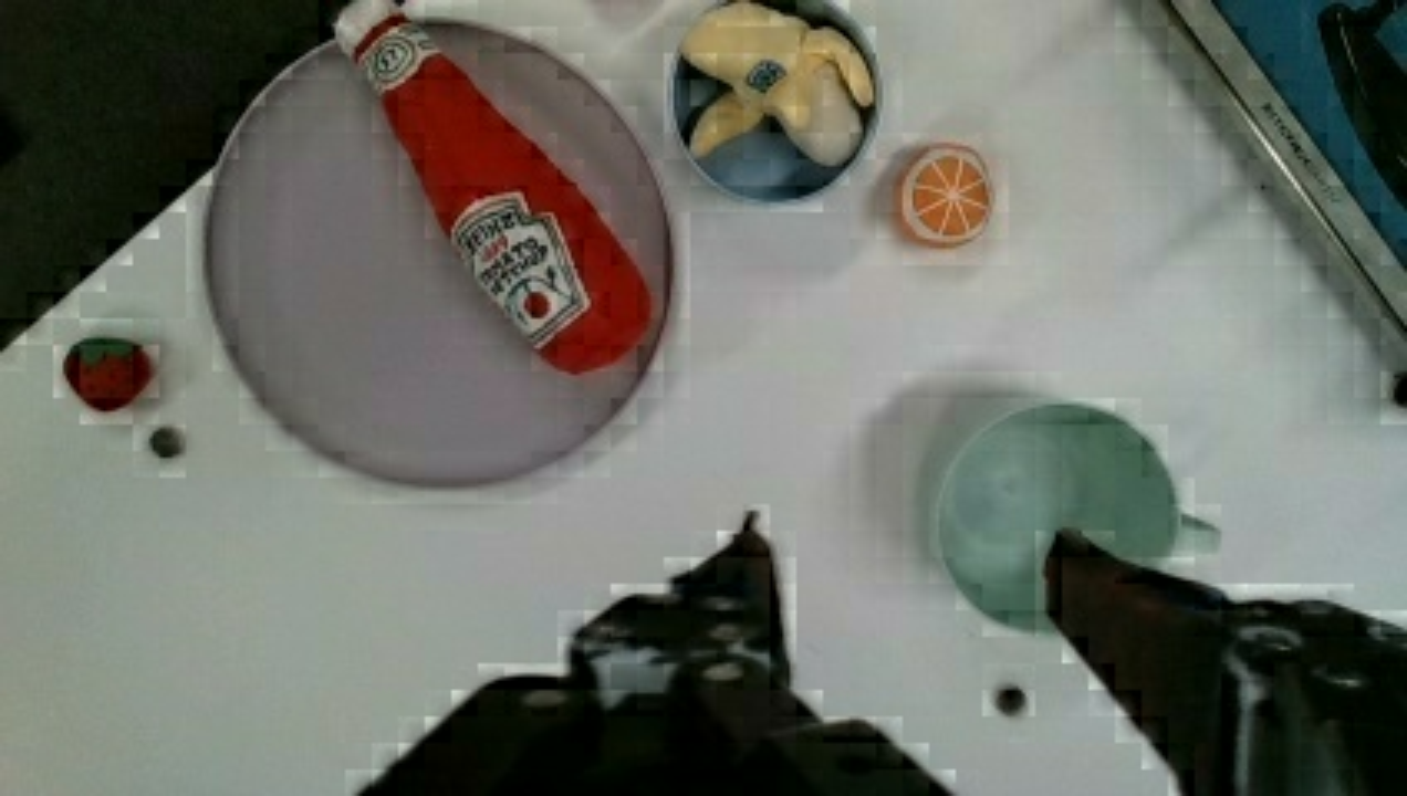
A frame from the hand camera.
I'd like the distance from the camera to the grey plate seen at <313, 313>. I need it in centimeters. 57.0 cm
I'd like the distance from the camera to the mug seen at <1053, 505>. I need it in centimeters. 57.1 cm
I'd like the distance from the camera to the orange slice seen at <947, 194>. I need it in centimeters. 56.7 cm
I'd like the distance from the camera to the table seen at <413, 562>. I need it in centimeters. 57.7 cm
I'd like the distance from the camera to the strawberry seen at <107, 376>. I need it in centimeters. 55.4 cm
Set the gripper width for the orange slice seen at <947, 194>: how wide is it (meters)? 0.051 m
